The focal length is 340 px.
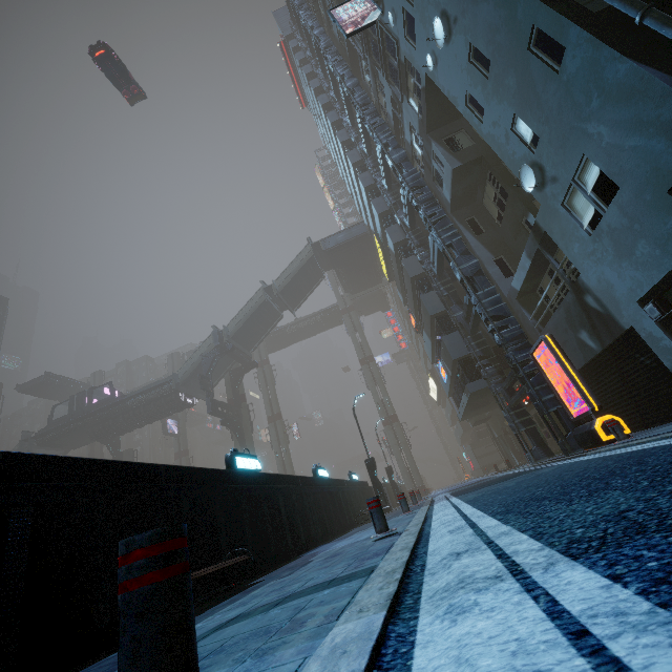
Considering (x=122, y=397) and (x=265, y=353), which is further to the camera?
(x=265, y=353)

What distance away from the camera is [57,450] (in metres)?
40.5

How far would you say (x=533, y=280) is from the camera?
46.4 ft

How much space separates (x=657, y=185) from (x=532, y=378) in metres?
6.81

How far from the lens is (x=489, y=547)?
2.21 meters

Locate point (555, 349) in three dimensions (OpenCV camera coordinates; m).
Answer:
(6.68, 0.40, 10.21)

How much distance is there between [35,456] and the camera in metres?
3.63

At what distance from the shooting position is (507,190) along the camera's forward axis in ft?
49.8

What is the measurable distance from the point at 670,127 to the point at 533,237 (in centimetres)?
574

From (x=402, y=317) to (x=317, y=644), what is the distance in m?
56.0

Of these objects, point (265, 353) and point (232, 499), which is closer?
point (232, 499)

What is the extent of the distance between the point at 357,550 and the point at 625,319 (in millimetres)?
9496

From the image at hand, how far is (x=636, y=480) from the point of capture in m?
2.78

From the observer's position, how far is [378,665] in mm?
1147

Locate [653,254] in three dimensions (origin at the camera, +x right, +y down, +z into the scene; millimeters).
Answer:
(7190, -1842, 7605)

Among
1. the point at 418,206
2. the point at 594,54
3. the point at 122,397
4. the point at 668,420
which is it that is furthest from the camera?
the point at 122,397

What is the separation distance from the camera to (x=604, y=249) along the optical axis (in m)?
8.95

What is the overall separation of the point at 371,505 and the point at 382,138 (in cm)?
1955

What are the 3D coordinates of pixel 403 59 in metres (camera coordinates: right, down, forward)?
(3.35, -13.70, 16.64)

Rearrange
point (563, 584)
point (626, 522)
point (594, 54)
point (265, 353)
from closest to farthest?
point (563, 584)
point (626, 522)
point (594, 54)
point (265, 353)

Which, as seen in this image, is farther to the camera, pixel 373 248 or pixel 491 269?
pixel 373 248

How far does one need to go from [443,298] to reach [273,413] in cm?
3600

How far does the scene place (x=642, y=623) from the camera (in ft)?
2.76
